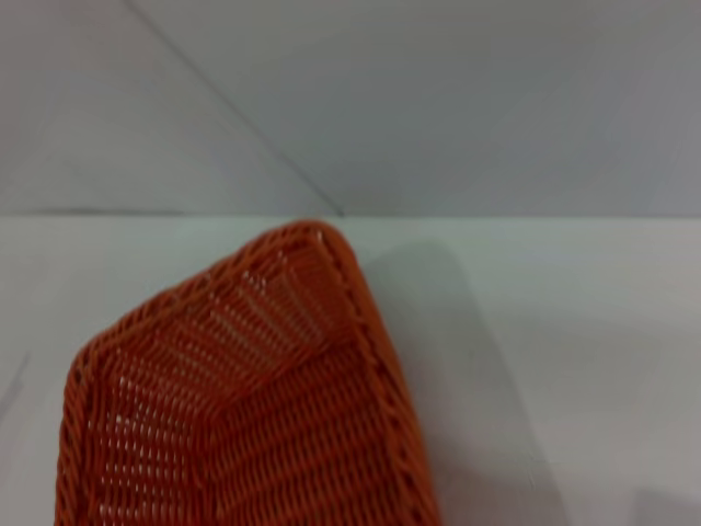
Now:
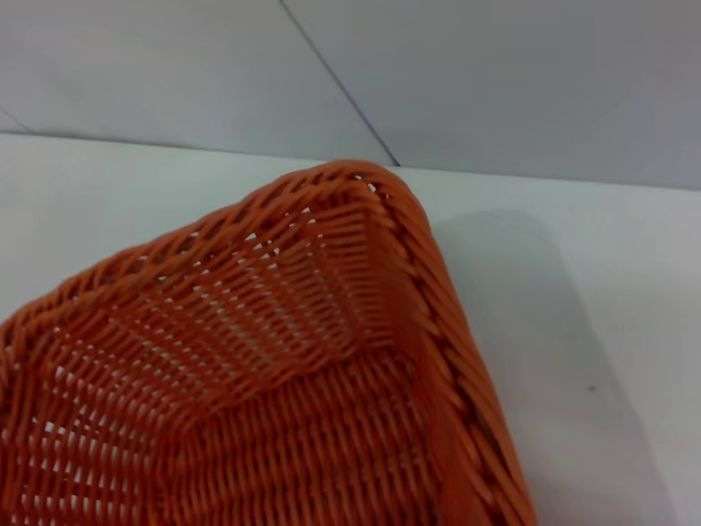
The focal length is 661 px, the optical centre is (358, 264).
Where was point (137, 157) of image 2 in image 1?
[147, 236]
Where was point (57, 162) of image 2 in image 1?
[81, 246]
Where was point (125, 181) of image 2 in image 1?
[139, 256]
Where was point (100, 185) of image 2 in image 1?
[119, 261]
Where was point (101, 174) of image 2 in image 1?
[119, 253]
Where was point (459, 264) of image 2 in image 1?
[387, 293]
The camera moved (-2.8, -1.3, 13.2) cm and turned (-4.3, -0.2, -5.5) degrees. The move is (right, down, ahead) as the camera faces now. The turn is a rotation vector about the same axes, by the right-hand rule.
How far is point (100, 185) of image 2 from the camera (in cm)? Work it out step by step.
Same point in image 1: (119, 261)
Lens distortion: small
Corrected for the turn = (119, 261) rotated by (4.3, 0.2, 5.5) degrees = (124, 188)
Disparity in x = 124 − 100 = 24 px
Pixels from centre = 124 − 358 = -234 px
Depth = (focal length × move right − pixels from centre × move ahead) ÷ disparity = (661 × (-2.8) − (-234) × 13.2) ÷ 24 = (-1850.8 − (-3088.8)) ÷ 24 = 1238 ÷ 24 = 51.6 cm
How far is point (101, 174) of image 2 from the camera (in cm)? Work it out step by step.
Same point in image 1: (119, 253)
Lens distortion: small
Corrected for the turn = (119, 253) rotated by (4.3, 0.2, 5.5) degrees = (125, 180)
Disparity in x = 125 − 101 = 24 px
Pixels from centre = 125 − 358 = -233 px
Depth = (focal length × move right − pixels from centre × move ahead) ÷ disparity = (661 × (-2.8) − (-233) × 13.2) ÷ 24 = (-1850.8 − (-3075.6)) ÷ 24 = 1224.8 ÷ 24 = 51.0 cm
